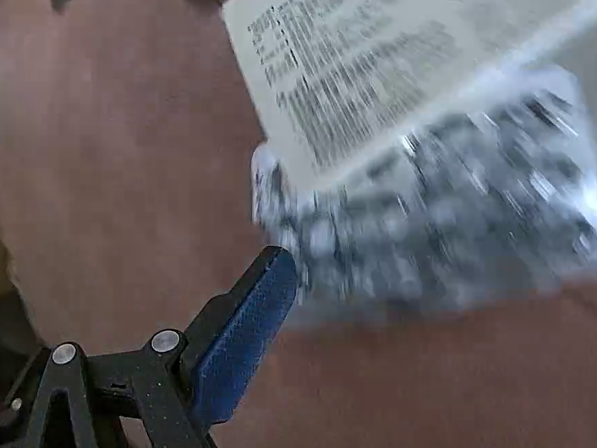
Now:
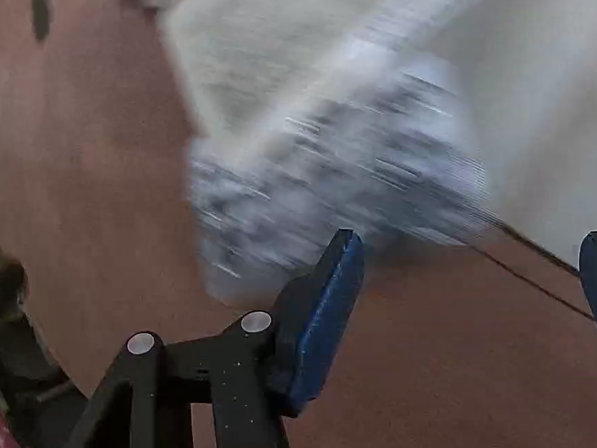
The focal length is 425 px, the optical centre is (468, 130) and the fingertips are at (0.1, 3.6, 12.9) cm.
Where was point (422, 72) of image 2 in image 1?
[553, 85]
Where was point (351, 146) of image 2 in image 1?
[466, 161]
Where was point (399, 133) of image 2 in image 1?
[523, 150]
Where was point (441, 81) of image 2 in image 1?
[571, 98]
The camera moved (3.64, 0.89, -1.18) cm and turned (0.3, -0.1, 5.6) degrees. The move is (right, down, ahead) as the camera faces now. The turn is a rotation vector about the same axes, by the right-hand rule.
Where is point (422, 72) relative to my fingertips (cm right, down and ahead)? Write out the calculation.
In image 1: (553, 85)
Lens distortion: small
Corrected for the turn = (553, 85) rotated by (-0.3, 0.1, -5.6) degrees = (549, 79)
Disparity in x = 549 - 422 = 127 px
Pixels from centre = 549 - 468 = 81 px
Depth = (focal length * move right - pixels from centre * move ahead) / disparity = (425 * 3.64 - 81 * (-1.18)) / 127 = (1547 - (-95.58)) / 127 = 1642.58 / 127 = 12.9 cm
Right of the camera = (x - centre x) * depth / focal length = (422 - 468) * 12.9 / 425 = -1.4 cm
Down from the camera = (y - centre y) * depth / focal length = (72 - 130) * 12.9 / 425 = -1.8 cm
Offset = (right, down, depth) - fingertips = (-1.4, -1.8, 12.9) - (0.1, 3.6, 12.9) = (-1.5, -5.4, 0.0) cm
Between the fingers? no
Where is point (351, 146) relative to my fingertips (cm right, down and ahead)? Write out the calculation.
In image 1: (466, 161)
Lens distortion: small
Corrected for the turn = (466, 161) rotated by (-0.3, 0.1, -5.6) degrees = (470, 163)
Disparity in x = 470 - 351 = 119 px
Pixels from centre = 470 - 468 = 2 px
Depth = (focal length * move right - pixels from centre * move ahead) / disparity = (425 * 3.64 - 2 * (-1.18)) / 119 = (1547 - (-2.36)) / 119 = 1549.36 / 119 = 13.0 cm
Right of the camera = (x - centre x) * depth / focal length = (351 - 468) * 13.0 / 425 = -3.6 cm
Down from the camera = (y - centre y) * depth / focal length = (146 - 130) * 13.0 / 425 = 0.5 cm
Offset = (right, down, depth) - fingertips = (-3.6, 0.5, 13.0) - (0.1, 3.6, 12.9) = (-3.7, -3.1, 0.1) cm
Between the fingers? no
